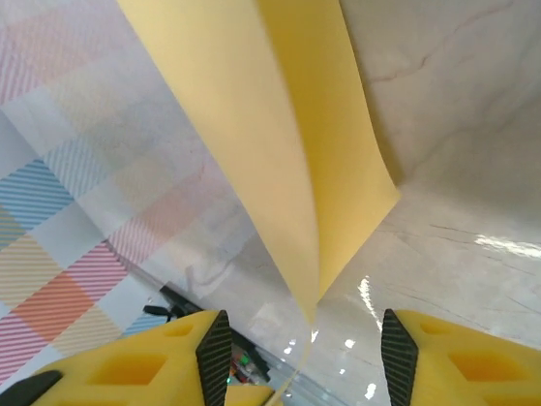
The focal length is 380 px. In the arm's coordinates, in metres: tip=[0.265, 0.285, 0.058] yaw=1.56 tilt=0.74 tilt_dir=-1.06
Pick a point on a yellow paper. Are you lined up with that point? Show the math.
Yellow paper: pixel (255, 14)
Spot straight below the gripper: (400, 208)
Error right in the picture ≈ -0.045 m
Error up in the picture ≈ 0.054 m
Picture right, in the arm's axes = (cos(yaw), sin(yaw)) = (cos(1.56), sin(1.56)) = (0.011, 1.000)
Picture up, in the arm's axes = (-sin(yaw), cos(yaw)) = (-1.000, 0.011)
Move = error right × picture right + error up × picture up = -0.045 × (0.011, 1.000) + 0.054 × (-1.000, 0.011) = (-0.054, -0.044) m
Target = tip + move = (0.265, 0.285) + (-0.054, -0.044) = (0.211, 0.241) m
Distance to move = √((-0.054)² + (-0.044)²) = 0.070 m
Lined up (within 0.02 m)? 0.070 ≥ 0.02, so no
